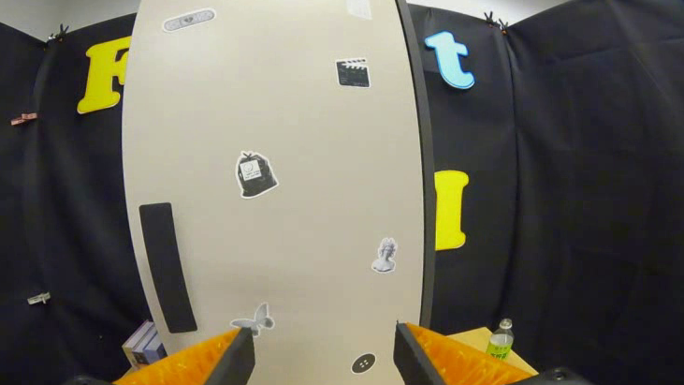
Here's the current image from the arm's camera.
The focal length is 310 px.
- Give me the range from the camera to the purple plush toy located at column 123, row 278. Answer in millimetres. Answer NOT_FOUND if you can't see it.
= NOT_FOUND
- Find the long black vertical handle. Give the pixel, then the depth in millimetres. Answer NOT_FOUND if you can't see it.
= column 167, row 267, 253 mm
